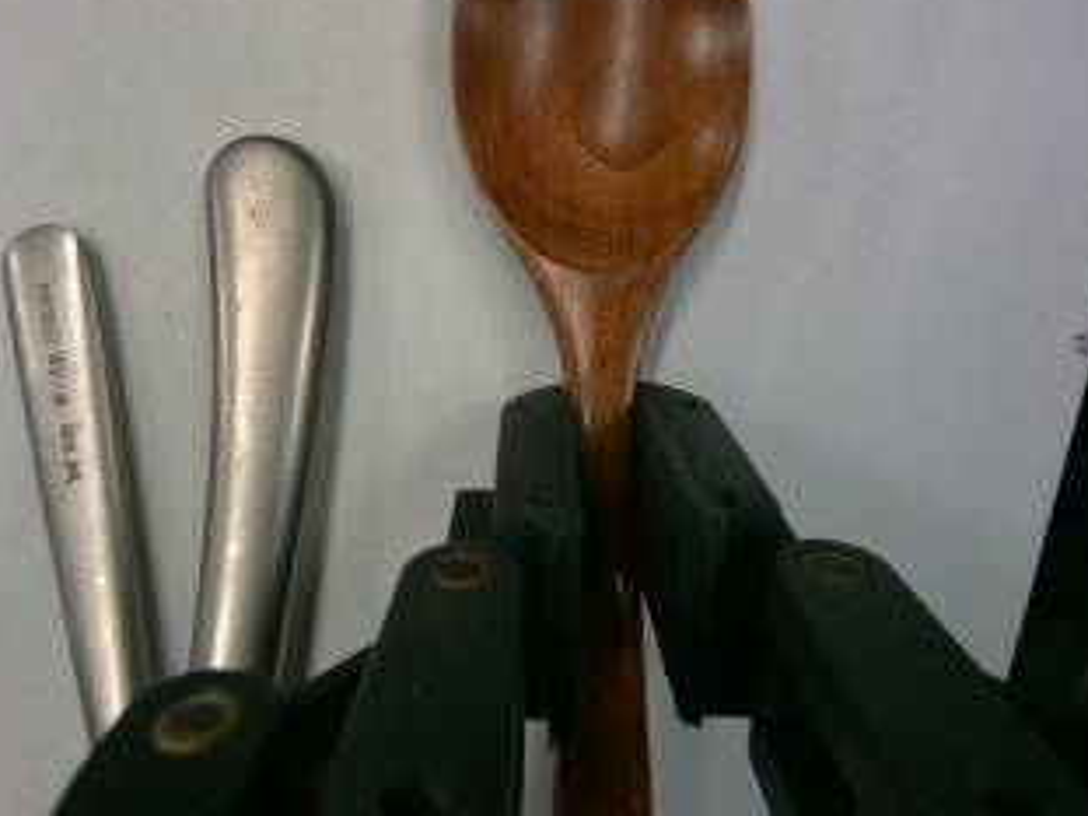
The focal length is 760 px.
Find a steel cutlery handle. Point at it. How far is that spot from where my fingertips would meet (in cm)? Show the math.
Where the fingertips would meet: at (602, 447), depth ≈ 11.4 cm
Steel cutlery handle: at (61, 351), depth ≈ 11.1 cm
Forward = object depth − fingertip depth = 11.1 − 11.4 = -0.3 cm
Right of the fingertips ≈ -8.0 cm
Down from the fingertips ≈ -1.4 cm
Distance = √(forward² + right² + down²) = √((-0.3)² + (-8.0)² + (-1.4)²) = 8.1 cm
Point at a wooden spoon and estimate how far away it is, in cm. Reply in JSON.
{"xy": [596, 57], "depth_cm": 9.3}
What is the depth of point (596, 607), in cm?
9.0
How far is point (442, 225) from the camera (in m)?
0.115
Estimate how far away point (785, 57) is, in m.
0.118
